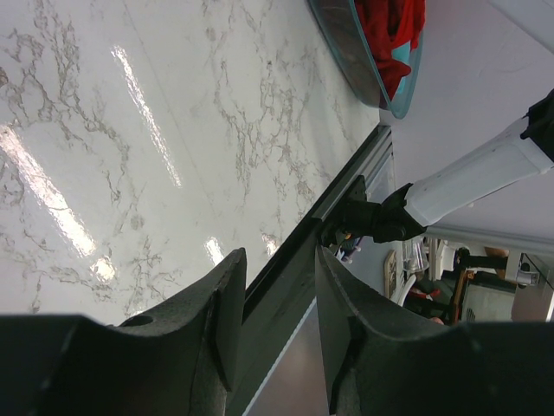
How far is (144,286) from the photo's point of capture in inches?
12.05

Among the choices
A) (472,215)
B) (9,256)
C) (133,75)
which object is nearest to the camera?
(9,256)

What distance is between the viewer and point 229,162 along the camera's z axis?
14.81 inches

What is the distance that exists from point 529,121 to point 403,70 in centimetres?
20.5

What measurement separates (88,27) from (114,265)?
18.0 cm

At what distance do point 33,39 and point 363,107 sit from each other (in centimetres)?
56.2

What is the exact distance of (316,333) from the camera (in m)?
0.62

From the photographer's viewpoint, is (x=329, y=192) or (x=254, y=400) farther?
(x=329, y=192)

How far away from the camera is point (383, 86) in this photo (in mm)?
525

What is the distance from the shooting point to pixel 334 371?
0.302 feet

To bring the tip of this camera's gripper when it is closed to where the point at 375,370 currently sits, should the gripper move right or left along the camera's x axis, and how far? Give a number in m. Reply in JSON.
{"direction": "right", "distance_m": 0.016}

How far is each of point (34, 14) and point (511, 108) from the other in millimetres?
768

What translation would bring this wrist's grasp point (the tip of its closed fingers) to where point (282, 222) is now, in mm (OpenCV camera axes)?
(2, -1, 333)

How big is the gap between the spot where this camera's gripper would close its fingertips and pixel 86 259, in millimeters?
186

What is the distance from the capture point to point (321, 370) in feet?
2.17

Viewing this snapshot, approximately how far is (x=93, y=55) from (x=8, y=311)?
7.29 inches

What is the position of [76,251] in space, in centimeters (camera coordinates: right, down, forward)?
(-15.4, 3.2, 25.2)

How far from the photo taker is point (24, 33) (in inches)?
8.23

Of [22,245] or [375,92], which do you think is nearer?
[22,245]

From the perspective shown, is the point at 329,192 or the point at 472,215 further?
the point at 472,215

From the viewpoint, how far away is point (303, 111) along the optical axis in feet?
1.60

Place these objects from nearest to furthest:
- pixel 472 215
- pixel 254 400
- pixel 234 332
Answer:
pixel 234 332 < pixel 254 400 < pixel 472 215

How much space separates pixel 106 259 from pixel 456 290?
3.50 metres

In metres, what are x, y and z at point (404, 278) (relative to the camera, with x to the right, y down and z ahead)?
(0.409, 0.230, 1.128)

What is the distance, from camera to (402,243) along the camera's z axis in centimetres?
103.8

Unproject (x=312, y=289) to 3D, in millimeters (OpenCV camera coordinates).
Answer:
(51, 135, 577)

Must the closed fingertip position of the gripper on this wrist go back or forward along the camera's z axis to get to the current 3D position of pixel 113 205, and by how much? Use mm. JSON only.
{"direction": "forward", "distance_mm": 122}
